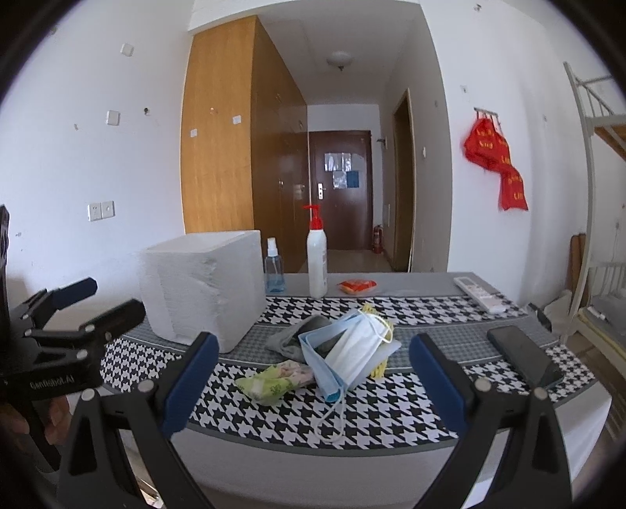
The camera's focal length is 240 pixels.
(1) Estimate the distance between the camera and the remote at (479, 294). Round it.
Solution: 44 centimetres
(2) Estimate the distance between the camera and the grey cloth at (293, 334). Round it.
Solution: 30 centimetres
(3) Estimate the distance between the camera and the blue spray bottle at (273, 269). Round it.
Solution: 55 centimetres
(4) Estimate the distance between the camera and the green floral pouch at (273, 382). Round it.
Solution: 24 centimetres
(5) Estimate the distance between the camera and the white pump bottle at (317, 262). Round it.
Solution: 50 centimetres
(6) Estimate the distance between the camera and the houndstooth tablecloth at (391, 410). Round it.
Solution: 22 centimetres
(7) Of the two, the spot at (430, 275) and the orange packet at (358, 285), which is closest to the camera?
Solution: the orange packet at (358, 285)
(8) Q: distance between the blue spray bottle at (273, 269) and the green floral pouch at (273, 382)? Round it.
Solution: 33 centimetres
